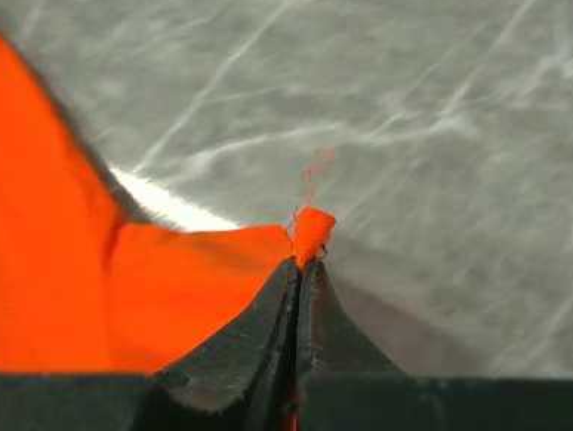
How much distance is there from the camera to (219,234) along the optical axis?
304 mm

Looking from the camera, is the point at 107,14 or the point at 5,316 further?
the point at 107,14

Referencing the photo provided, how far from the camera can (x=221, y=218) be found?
31.7 centimetres

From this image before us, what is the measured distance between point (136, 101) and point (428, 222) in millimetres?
184

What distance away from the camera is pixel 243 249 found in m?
0.293

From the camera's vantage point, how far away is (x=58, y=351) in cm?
29.9

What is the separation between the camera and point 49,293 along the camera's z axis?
0.309 metres

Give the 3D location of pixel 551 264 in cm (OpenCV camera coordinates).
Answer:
(12.8, 2.4, 27.4)

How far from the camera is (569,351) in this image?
263 millimetres

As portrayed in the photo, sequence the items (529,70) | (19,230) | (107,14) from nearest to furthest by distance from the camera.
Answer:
(529,70), (19,230), (107,14)

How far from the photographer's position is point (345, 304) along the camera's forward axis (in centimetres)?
29.2

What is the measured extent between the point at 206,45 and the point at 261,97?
0.165 feet

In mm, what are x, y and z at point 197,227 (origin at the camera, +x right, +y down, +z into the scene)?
(-48, 6, 319)

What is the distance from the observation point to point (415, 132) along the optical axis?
305 millimetres

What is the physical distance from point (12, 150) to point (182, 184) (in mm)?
102

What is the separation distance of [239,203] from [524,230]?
0.148 metres

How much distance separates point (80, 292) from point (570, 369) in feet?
0.791

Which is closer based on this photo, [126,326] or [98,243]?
[126,326]

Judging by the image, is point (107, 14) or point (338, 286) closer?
point (338, 286)

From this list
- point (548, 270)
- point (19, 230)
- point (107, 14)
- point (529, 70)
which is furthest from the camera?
point (107, 14)

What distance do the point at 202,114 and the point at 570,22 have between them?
0.687 feet

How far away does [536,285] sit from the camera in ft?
0.897

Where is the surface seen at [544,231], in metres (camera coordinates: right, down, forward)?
(0.127, 0.008, 0.279)
